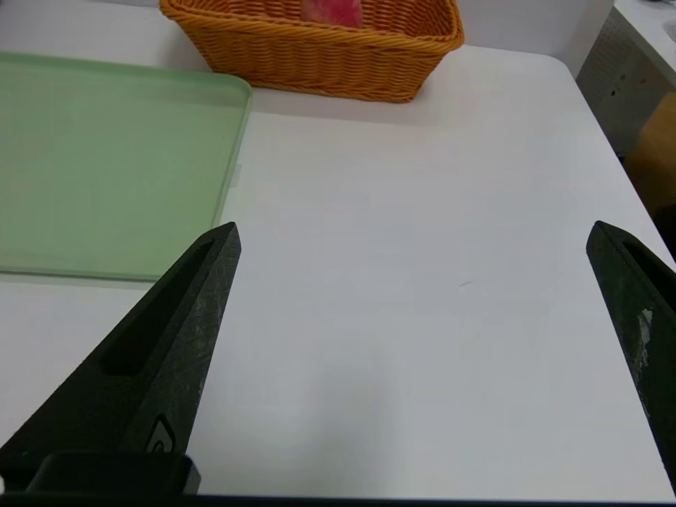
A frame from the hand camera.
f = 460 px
The estimated depth of the tray at x=58, y=155 from the camera is 41.4 cm.
Comparing the spot at x=139, y=215 with the orange basket at x=320, y=56, the nearer to the camera is the spot at x=139, y=215.
From the look of it, the spot at x=103, y=427 is 6.6 cm from the camera.
Of the spot at x=382, y=477 and the spot at x=250, y=63, the one farther from the camera is the spot at x=250, y=63.
The distance separating the spot at x=382, y=477 and the tray at x=58, y=155 is roughly 37.5 cm.
Comparing the spot at x=389, y=336 with the spot at x=451, y=170, the nearer to the camera is the spot at x=389, y=336.
Seen from the camera, the spot at x=246, y=167 lies at a depth of 42.6 cm.
